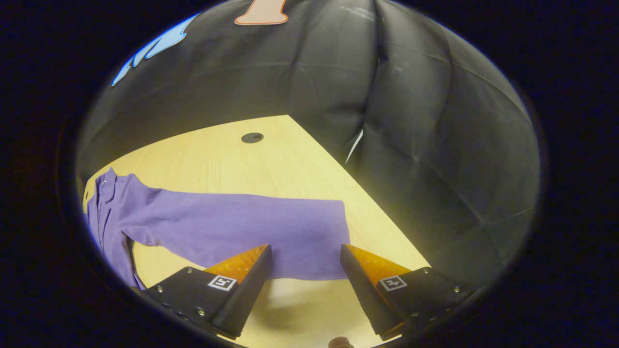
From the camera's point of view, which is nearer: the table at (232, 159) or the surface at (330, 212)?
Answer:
Looks like the surface at (330, 212).
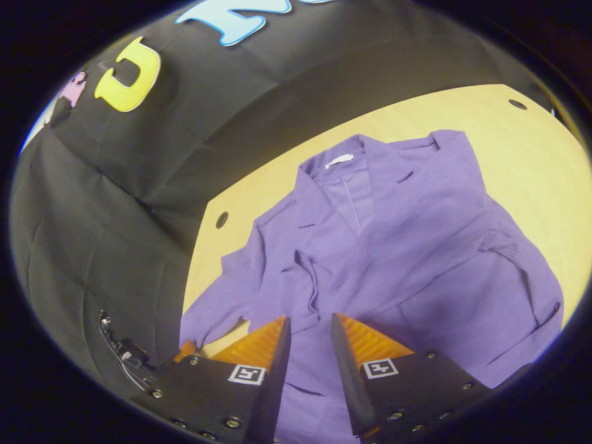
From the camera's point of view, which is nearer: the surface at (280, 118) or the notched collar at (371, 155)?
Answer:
Looks like the notched collar at (371, 155).
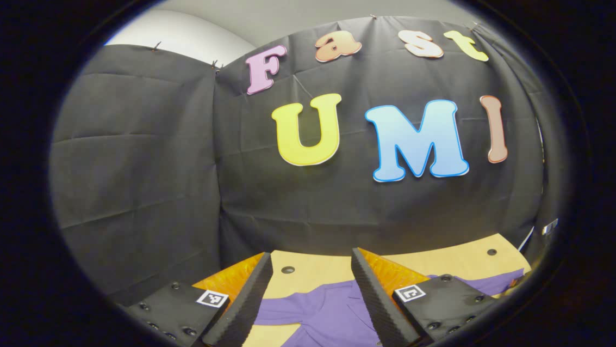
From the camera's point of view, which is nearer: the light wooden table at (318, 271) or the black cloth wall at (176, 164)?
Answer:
Looks like the light wooden table.
